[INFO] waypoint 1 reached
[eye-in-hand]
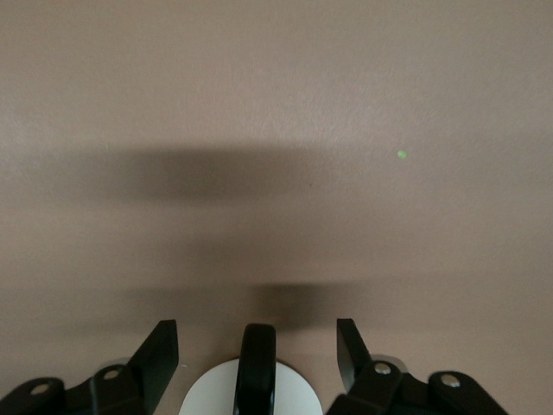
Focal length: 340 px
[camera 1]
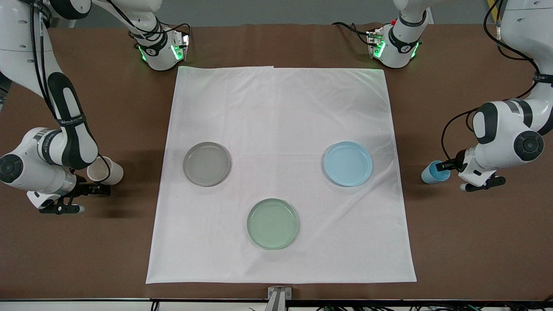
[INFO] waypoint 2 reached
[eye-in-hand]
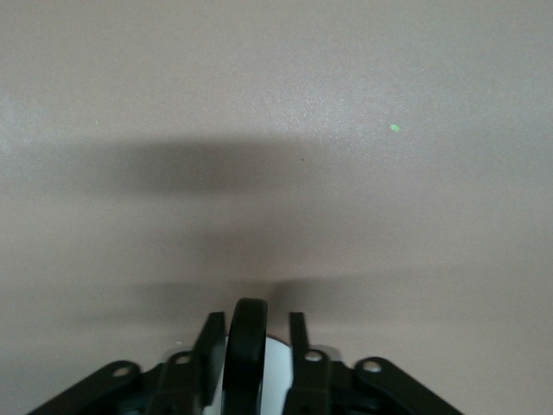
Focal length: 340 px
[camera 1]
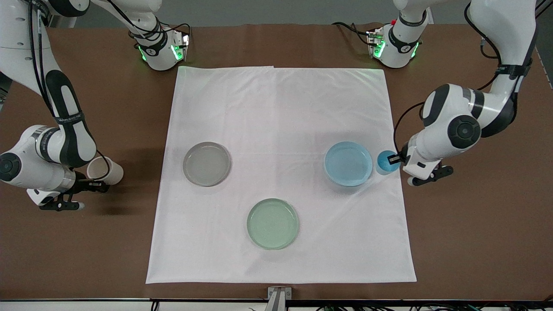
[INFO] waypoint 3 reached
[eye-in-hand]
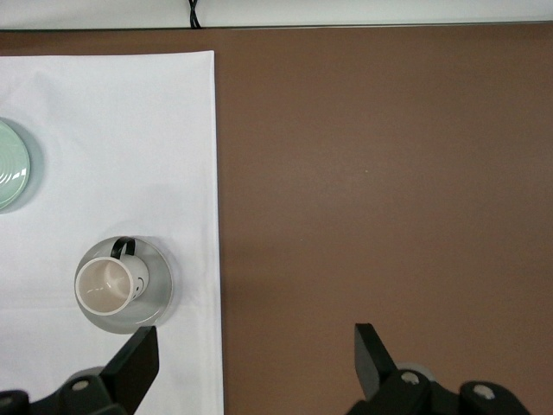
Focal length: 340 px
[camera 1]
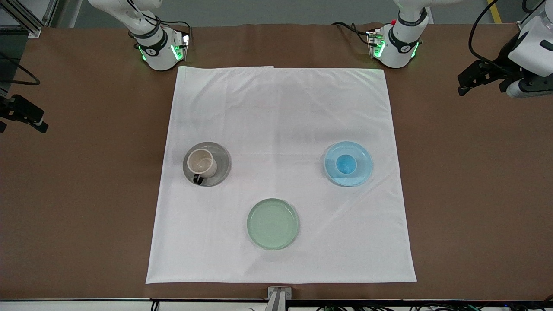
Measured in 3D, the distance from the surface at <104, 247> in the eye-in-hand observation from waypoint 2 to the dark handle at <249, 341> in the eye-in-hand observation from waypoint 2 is 111 millimeters.
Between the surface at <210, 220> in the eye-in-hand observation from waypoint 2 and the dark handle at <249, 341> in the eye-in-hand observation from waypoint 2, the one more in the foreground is the dark handle at <249, 341> in the eye-in-hand observation from waypoint 2.
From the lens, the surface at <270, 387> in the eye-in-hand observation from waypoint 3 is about 639 millimeters away.
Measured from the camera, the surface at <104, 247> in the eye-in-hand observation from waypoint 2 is 200 millimeters away.
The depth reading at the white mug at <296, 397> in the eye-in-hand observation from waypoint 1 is 200 millimeters.
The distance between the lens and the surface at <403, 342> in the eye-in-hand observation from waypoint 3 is 638 millimeters.
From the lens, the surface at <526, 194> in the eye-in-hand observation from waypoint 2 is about 195 millimeters away.
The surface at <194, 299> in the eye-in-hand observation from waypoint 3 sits 638 millimeters from the camera.
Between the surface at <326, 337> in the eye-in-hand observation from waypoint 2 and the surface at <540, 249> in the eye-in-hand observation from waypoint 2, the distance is 141 millimeters.
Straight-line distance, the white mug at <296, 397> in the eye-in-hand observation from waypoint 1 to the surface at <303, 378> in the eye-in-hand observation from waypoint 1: 14 millimeters.
